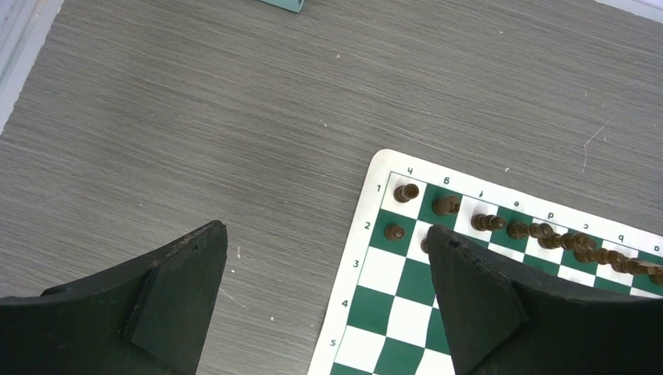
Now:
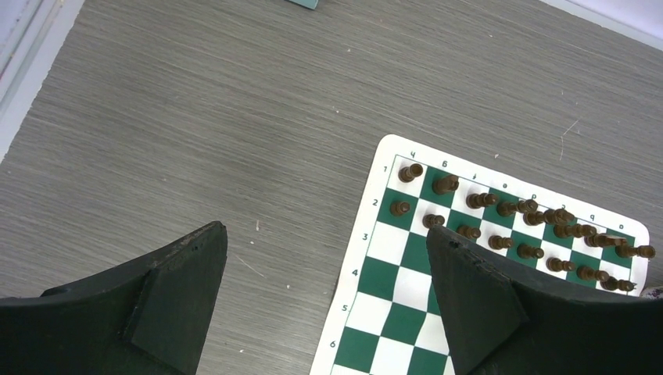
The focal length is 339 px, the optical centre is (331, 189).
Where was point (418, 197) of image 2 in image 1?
[416, 218]
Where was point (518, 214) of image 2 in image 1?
[531, 238]
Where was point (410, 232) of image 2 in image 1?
[406, 258]
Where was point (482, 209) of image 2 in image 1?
[489, 232]
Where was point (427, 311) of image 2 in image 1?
[425, 347]
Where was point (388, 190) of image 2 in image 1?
[381, 211]
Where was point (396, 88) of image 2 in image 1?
[392, 97]
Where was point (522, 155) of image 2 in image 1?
[537, 168]
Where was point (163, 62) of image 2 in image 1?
[137, 77]
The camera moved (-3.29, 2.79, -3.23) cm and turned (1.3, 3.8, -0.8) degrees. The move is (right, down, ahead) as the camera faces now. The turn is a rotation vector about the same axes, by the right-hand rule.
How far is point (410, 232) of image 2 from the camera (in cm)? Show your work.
Match in image 1: (406, 258)
Lens distortion: small
Corrected for the turn = (406, 258) rotated by (-1.3, -3.8, 0.8) degrees = (382, 266)
Parallax in y = 266 - 232 = 34 px
Pixels from centre = 266 - 189 = 77 px
Depth = (focal length · move down - pixels from centre · move ahead) / parallax = (339 · 2.79 - 77 · (-3.23)) / 34 = (945.81 - (-248.71)) / 34 = 1194.52 / 34 = 35.1 cm
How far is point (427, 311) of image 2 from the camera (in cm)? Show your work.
Match in image 1: (425, 347)
Lens distortion: small
Corrected for the turn = (425, 347) rotated by (-1.3, -3.8, 0.8) degrees = (400, 355)
Parallax in y = 355 - 311 = 44 px
Pixels from centre = 355 - 189 = 166 px
Depth = (focal length · move down - pixels from centre · move ahead) / parallax = (339 · 2.79 - 166 · (-3.23)) / 44 = (945.81 - (-536.18)) / 44 = 1481.99 / 44 = 33.7 cm
